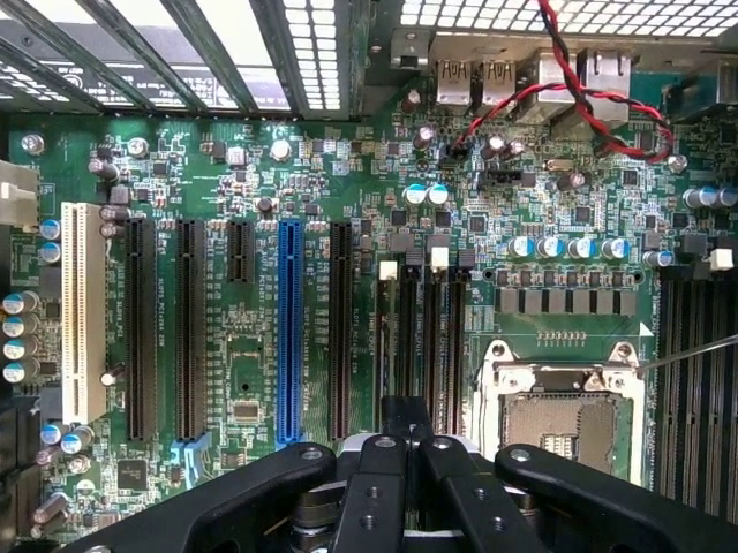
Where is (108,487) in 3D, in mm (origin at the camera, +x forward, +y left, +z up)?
(190, 110, -87)

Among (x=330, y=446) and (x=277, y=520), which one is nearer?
(x=277, y=520)

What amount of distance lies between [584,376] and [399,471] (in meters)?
0.133

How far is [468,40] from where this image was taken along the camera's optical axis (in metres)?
0.158

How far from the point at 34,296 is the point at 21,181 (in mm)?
46

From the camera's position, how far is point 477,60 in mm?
173

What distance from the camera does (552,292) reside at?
189 millimetres

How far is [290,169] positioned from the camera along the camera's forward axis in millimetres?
189

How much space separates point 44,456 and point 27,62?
0.473 feet

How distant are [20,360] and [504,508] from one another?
0.193 meters

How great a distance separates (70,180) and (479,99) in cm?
16.9

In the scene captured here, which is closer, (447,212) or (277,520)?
(277,520)

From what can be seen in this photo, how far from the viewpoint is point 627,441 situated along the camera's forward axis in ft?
0.654

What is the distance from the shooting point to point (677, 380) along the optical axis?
0.651 ft

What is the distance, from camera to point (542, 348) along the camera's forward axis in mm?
196

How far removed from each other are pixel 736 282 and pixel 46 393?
11.53 inches

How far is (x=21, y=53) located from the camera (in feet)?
0.442

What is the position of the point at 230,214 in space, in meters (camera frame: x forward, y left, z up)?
(0.189, 0.058, 0.028)

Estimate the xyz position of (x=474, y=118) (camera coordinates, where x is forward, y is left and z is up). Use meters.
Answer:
(0.191, -0.045, 0.069)

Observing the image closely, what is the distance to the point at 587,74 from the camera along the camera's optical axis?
163mm
